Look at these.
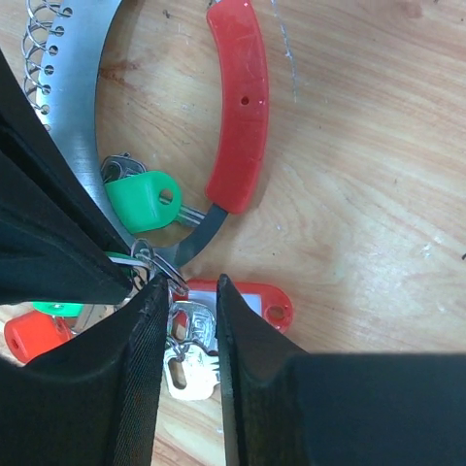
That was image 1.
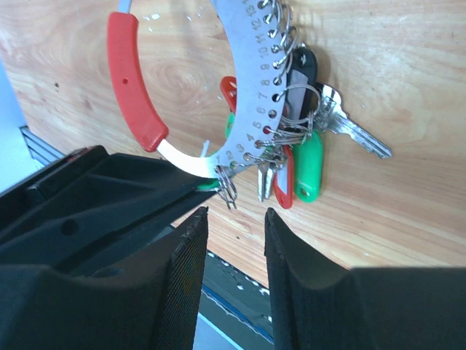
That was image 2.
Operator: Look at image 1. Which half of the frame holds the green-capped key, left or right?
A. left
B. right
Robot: A
